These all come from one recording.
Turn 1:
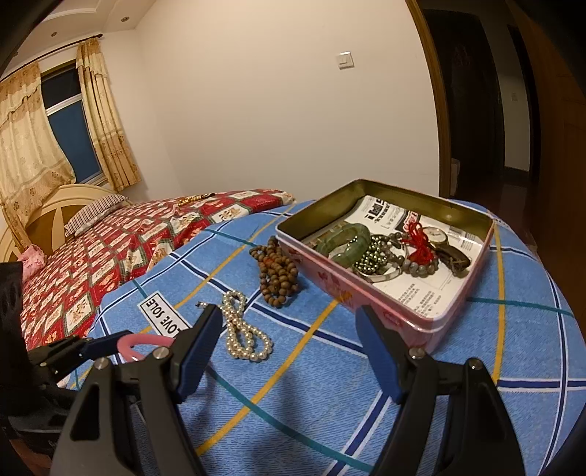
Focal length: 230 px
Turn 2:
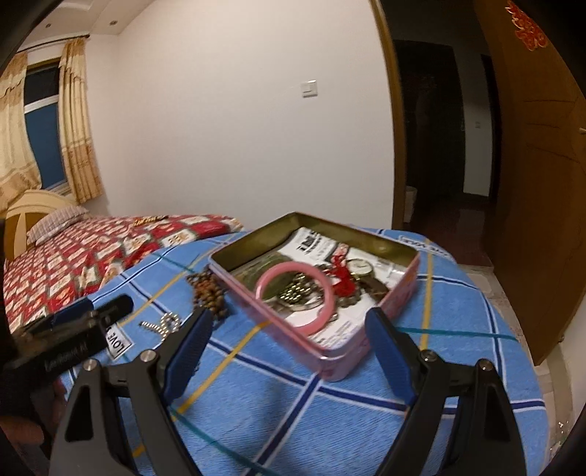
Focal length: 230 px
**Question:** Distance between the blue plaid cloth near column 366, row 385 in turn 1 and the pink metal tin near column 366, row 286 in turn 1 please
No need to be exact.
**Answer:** 0.07m.

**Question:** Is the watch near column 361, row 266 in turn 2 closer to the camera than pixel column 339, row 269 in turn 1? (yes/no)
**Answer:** No.

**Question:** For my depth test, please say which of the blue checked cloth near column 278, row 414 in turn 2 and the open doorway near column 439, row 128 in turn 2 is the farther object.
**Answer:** The open doorway.

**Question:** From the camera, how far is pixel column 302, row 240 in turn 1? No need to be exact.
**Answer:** 0.28m.

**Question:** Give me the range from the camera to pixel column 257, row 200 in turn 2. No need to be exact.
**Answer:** 1.46m.

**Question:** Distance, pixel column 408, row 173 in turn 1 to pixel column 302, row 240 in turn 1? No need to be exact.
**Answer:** 1.09m.

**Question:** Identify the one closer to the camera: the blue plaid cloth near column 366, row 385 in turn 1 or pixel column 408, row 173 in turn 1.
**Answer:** The blue plaid cloth near column 366, row 385 in turn 1.

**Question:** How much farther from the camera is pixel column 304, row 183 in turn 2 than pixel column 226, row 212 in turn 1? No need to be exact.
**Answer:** 0.80m.

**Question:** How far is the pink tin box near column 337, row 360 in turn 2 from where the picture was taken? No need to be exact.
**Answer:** 0.13m.

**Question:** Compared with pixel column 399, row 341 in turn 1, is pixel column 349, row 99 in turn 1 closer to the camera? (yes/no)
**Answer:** No.

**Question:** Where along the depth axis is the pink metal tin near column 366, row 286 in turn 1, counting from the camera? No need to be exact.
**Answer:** 0.15m.

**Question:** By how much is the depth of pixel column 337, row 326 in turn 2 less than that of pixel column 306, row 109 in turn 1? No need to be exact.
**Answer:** 0.91m.

